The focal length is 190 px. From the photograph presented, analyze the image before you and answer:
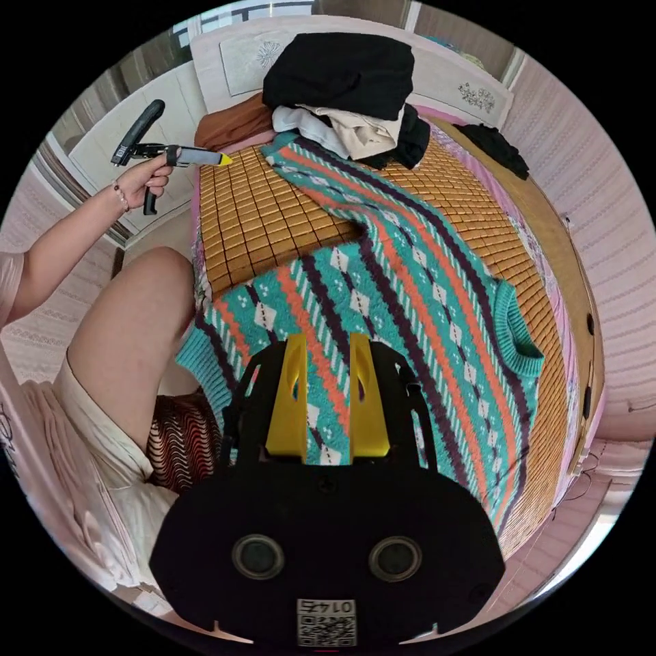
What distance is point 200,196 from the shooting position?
0.253m

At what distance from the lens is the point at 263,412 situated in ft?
0.230

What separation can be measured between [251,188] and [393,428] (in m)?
0.389

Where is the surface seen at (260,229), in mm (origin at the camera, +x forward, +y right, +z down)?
(249, -104, -156)

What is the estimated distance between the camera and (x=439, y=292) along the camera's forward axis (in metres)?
0.244

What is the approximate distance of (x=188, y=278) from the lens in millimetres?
235

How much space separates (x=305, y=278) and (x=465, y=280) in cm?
24.9

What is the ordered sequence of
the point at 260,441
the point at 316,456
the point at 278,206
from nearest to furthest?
1. the point at 260,441
2. the point at 316,456
3. the point at 278,206

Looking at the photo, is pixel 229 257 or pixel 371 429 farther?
pixel 229 257

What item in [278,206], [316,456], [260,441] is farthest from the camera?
[278,206]

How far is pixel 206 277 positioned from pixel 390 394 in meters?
0.280

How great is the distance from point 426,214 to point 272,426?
14.75 inches

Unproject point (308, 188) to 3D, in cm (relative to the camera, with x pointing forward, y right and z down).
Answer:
(26.8, -3.7, -24.9)

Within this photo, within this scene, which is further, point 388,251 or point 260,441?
point 388,251

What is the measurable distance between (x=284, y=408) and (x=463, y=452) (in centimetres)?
29.9

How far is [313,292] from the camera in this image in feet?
0.723

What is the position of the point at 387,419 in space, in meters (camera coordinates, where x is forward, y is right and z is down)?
(0.068, 0.022, 0.033)

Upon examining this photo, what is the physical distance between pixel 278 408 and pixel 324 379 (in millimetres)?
136

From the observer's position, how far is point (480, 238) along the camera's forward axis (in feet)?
0.993

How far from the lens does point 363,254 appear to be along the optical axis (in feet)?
0.774

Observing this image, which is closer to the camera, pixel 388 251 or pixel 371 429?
pixel 371 429

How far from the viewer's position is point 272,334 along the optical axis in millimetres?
208

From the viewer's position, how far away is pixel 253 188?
0.262 m
